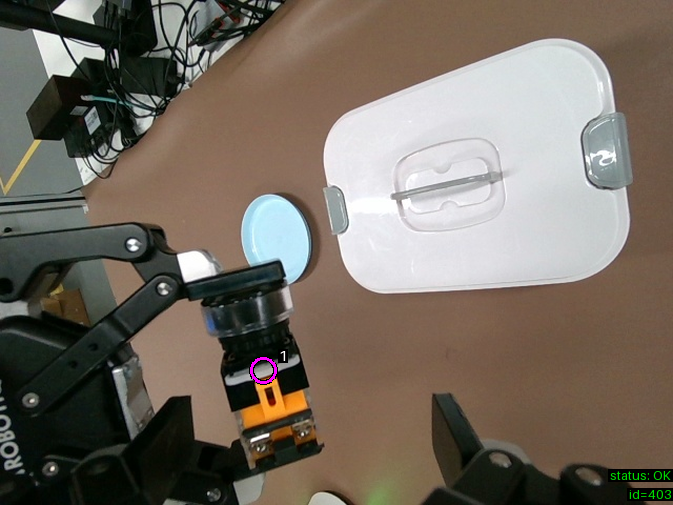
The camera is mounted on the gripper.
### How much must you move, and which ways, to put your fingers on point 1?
Left by 1.8 cm, up by 1.6 cm and back by 0.5 cm.

